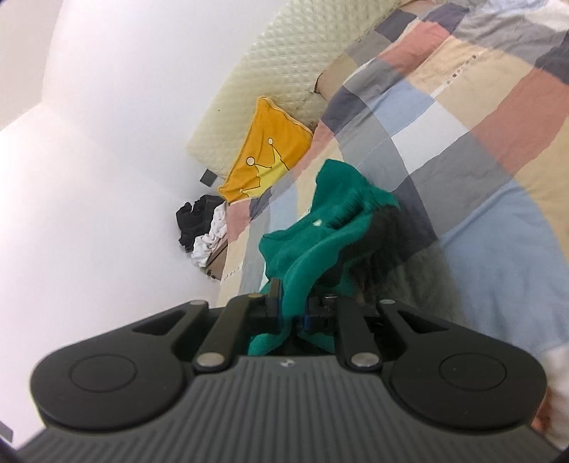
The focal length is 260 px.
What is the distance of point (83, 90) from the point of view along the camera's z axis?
1.214 meters

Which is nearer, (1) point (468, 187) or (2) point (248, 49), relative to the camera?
(1) point (468, 187)

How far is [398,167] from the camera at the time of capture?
1.761ft

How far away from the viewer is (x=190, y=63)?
1.158 metres

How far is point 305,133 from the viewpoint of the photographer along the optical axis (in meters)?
1.143

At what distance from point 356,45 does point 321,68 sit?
0.689 feet

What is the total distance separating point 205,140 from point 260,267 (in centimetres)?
91.4

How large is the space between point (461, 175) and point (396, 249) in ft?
0.577

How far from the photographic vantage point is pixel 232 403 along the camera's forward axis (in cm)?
4.3

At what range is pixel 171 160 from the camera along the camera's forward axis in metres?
1.586

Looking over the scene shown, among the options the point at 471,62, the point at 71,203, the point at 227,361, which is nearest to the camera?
the point at 227,361

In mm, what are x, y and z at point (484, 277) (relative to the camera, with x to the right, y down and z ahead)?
(249, 72, 263)

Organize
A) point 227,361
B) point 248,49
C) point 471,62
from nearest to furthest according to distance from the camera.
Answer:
point 227,361, point 471,62, point 248,49

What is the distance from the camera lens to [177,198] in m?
1.836

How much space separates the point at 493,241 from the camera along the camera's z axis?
275 millimetres

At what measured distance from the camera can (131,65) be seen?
114.7 cm

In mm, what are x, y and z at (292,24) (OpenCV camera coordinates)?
(12, -896, 954)

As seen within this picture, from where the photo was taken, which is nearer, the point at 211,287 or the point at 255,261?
the point at 255,261

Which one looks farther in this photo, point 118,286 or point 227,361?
point 118,286

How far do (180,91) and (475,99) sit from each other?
4.641 feet

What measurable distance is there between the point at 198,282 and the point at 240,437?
5.643 feet

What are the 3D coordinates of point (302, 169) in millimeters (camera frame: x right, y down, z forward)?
(46, -199, 1006)

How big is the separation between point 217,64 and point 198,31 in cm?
21.9
